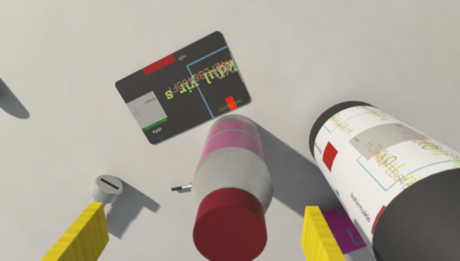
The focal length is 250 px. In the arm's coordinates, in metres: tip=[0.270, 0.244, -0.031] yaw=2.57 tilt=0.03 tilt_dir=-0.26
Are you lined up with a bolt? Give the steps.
Bolt: pixel (181, 187)
Going straight down, the gripper lands at: (207, 209)
Gap right in the picture ≈ -0.032 m
Gap up in the picture ≈ -0.045 m, after correcting for the viewing angle (in raw pixels, the point is above the landing spot)
Picture right, in the arm's axes = (cos(yaw), sin(yaw)) = (cos(2.57), sin(2.57)) = (-0.841, 0.541)
Picture up, in the arm's axes = (-sin(yaw), cos(yaw)) = (-0.541, -0.841)
Move = gap right · picture right + gap up · picture up = -0.032 · (-0.841, 0.541) + (-0.045) · (-0.541, -0.841) = (0.051, 0.021) m
Target = tip + move = (0.270, 0.244) + (0.051, 0.021) = (0.321, 0.265) m
Distance to move = √(0.051² + 0.021²) = 0.055 m
Lined up (within 0.02 m)? 0.055 ≥ 0.02, so no
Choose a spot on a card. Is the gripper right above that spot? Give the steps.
Card: pixel (184, 88)
Going straight down, the gripper lands at: (207, 209)
Gap right in the picture ≈ -0.026 m
Gap up in the picture ≈ 0.037 m
Picture right, in the arm's axes = (cos(yaw), sin(yaw)) = (cos(2.57), sin(2.57)) = (-0.841, 0.541)
Picture up, in the arm's axes = (-sin(yaw), cos(yaw)) = (-0.541, -0.841)
Move = gap right · picture right + gap up · picture up = -0.026 · (-0.841, 0.541) + 0.037 · (-0.541, -0.841) = (0.002, -0.045) m
Target = tip + move = (0.270, 0.244) + (0.002, -0.045) = (0.272, 0.199) m
Distance to move = √(0.002² + (-0.045)²) = 0.045 m
Lined up (within 0.02 m)? 0.045 ≥ 0.02, so no
